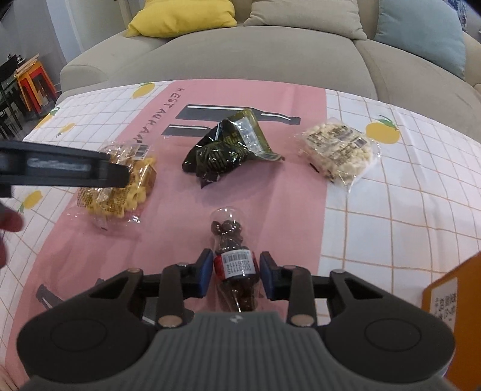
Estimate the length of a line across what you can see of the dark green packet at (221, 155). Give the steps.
Real span ≈ 8.6 cm
Opposite edges: (191, 172), (263, 134)
Span in the image = √((263 − 191)² + (172 − 134)²) = 81 px
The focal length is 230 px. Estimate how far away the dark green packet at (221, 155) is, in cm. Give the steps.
Depth = focal length × real span ÷ span in the image = 230 × 8.6 ÷ 81 = 24.4 cm
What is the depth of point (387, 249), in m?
0.16
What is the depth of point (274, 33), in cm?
51.8
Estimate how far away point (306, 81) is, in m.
0.35
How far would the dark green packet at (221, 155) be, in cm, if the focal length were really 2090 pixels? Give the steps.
Depth = focal length × real span ÷ span in the image = 2090 × 8.6 ÷ 81 = 221.9 cm
